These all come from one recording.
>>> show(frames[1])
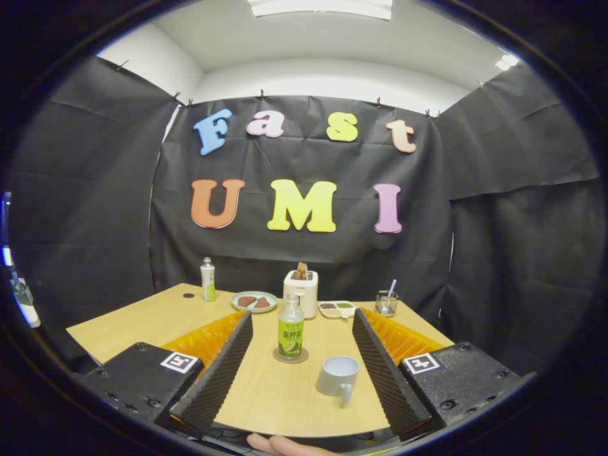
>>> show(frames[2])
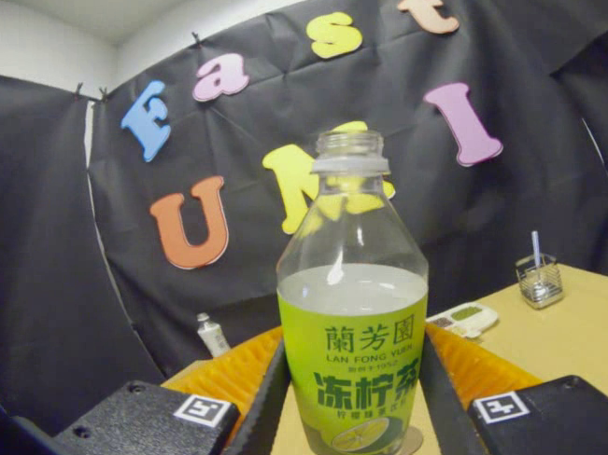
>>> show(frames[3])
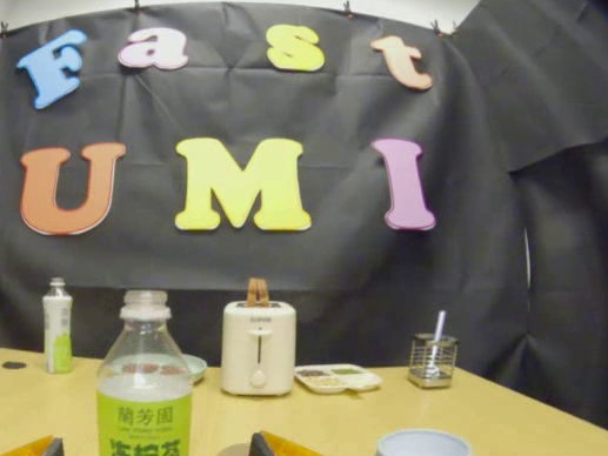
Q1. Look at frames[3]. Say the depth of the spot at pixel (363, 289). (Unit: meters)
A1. 0.932 metres

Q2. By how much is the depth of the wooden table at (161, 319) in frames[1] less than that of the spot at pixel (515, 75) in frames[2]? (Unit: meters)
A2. 0.180 metres

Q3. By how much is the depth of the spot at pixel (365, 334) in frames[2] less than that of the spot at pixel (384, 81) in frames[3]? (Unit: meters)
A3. 1.044 metres

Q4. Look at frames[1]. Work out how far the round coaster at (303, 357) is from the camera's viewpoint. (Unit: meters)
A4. 0.416 metres

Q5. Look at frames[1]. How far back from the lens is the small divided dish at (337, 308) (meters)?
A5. 0.744 metres

